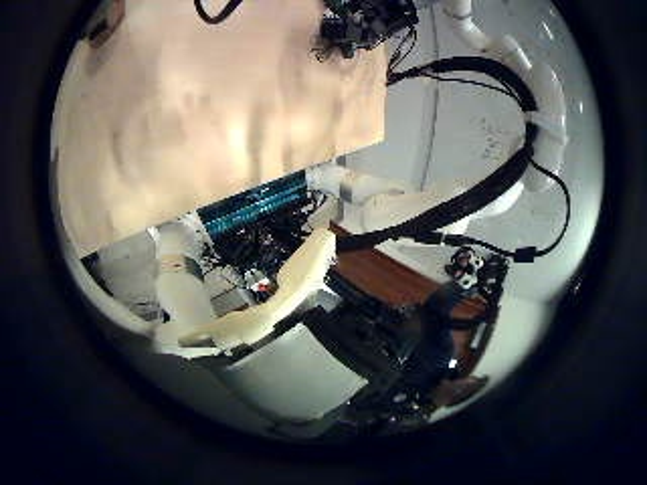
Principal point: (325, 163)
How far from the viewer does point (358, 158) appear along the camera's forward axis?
141.2 cm

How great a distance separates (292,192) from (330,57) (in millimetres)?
414

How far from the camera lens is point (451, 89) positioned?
0.722 m

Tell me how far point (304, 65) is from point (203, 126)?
262mm

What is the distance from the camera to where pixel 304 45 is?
1.019ft

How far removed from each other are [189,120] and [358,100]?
19.25 inches

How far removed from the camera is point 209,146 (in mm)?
241

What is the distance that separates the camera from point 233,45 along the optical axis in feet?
0.695

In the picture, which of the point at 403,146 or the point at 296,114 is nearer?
the point at 296,114

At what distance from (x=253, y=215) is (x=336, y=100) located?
1.341 feet

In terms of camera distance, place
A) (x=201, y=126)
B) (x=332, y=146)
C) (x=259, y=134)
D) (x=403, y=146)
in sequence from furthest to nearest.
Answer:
1. (x=403, y=146)
2. (x=332, y=146)
3. (x=259, y=134)
4. (x=201, y=126)

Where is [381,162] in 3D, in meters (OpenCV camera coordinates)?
(0.470, -0.010, 1.260)

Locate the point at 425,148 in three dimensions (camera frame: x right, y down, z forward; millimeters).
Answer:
(708, -109, 965)

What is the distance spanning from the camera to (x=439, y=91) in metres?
0.783

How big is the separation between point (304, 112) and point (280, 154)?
121 millimetres

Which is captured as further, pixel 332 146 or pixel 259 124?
pixel 332 146

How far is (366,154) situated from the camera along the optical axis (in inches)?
52.61

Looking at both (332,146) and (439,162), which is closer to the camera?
(332,146)

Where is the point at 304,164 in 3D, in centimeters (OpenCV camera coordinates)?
(-5.9, 0.2, 41.3)

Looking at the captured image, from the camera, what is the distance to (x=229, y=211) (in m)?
0.343

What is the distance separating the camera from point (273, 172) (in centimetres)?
35.4

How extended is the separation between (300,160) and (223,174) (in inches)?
7.54

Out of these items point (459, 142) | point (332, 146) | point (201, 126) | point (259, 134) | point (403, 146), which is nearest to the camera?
point (201, 126)
